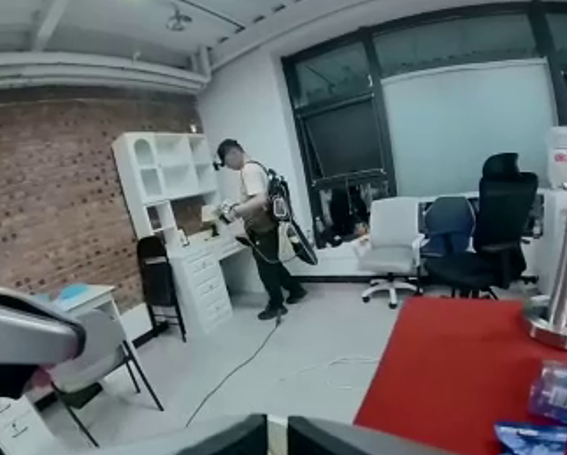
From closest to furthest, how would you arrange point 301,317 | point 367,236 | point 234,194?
1. point 301,317
2. point 367,236
3. point 234,194

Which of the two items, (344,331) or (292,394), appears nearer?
(292,394)

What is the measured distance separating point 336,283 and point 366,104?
1886mm

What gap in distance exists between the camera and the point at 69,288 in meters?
1.570

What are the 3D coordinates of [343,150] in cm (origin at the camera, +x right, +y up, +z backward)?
(63.6, 84.0, -286.5)

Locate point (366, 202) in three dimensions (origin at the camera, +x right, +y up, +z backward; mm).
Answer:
(883, 279, -2840)

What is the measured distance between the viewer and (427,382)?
306 millimetres

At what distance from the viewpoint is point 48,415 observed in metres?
1.223

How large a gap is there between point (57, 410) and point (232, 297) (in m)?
2.069

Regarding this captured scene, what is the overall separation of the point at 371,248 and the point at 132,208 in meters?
2.247

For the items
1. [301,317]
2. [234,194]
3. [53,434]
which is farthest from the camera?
[234,194]

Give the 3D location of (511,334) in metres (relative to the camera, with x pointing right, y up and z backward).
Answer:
(0.401, -0.165, -0.354)

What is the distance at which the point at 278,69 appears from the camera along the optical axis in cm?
276.6

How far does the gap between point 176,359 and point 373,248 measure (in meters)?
1.996

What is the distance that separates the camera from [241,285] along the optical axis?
3012mm

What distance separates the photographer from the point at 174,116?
2.875 m

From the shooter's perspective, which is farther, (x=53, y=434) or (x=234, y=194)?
(x=234, y=194)

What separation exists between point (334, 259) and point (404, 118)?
5.216 ft

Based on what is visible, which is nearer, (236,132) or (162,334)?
(162,334)

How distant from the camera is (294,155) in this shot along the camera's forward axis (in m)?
2.850

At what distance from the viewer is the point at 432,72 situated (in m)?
2.279

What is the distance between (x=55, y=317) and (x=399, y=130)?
290.7cm

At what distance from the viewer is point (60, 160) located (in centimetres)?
183.1
